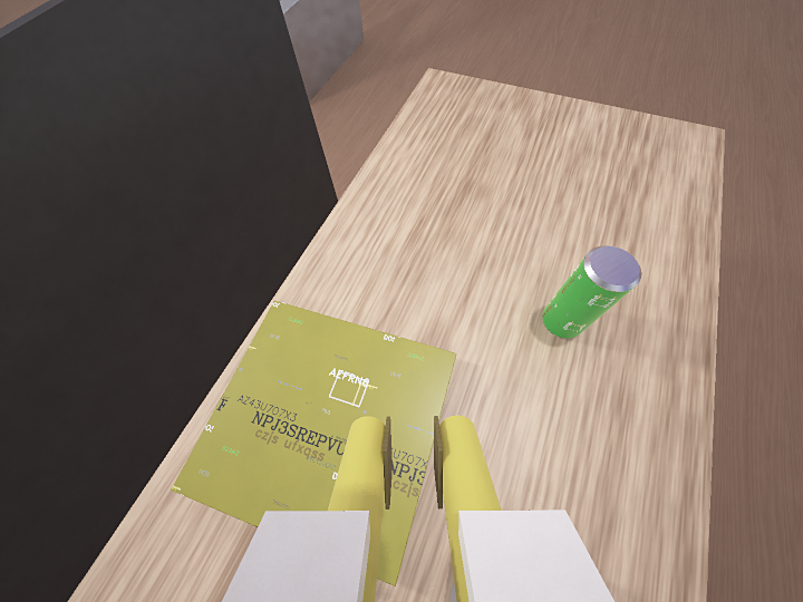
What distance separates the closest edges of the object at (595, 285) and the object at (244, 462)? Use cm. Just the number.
12.5
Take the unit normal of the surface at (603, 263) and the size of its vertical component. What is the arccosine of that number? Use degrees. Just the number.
0
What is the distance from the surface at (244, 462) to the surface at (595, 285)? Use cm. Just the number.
40.3
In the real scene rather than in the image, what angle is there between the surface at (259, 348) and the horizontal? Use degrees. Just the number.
0
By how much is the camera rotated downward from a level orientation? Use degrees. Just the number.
63
